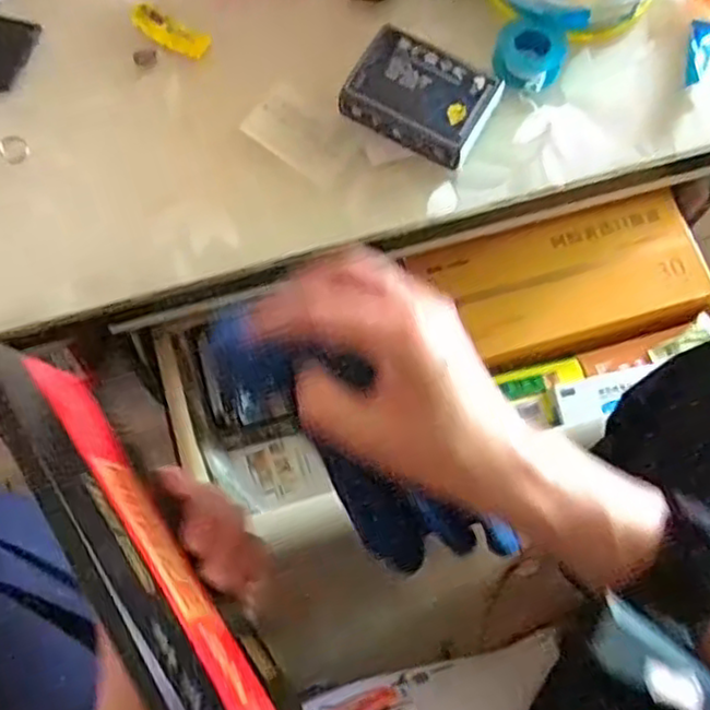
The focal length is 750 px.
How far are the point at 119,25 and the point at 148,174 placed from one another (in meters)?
0.133

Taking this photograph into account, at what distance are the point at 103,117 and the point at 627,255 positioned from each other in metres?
0.492

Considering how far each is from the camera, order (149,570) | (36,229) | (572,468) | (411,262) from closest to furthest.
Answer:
(149,570), (572,468), (36,229), (411,262)

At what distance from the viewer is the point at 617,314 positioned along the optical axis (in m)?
0.733

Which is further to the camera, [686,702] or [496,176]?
[496,176]

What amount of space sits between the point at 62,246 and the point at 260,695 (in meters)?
0.368

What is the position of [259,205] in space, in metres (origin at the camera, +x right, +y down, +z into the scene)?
(-0.070, -0.109, 0.552)

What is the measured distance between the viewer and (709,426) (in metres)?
0.517

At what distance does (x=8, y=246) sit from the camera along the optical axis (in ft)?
1.782

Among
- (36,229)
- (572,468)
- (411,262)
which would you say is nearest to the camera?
(572,468)

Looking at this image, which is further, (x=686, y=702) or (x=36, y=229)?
(x=36, y=229)

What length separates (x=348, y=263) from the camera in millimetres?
339

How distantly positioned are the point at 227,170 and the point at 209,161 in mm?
17

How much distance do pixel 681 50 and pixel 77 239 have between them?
486 mm

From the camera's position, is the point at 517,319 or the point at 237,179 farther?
the point at 517,319

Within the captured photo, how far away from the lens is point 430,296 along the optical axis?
0.339m

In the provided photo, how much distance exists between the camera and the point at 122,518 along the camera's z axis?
1.003 feet

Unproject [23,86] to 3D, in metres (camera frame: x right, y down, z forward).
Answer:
(-0.256, -0.207, 0.580)

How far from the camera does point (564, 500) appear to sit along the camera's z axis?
0.321 m

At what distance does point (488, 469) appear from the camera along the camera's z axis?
319 mm

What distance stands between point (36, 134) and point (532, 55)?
383 millimetres

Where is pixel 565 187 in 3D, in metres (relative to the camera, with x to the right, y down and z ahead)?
(0.155, -0.123, 0.563)

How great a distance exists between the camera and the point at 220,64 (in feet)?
1.935
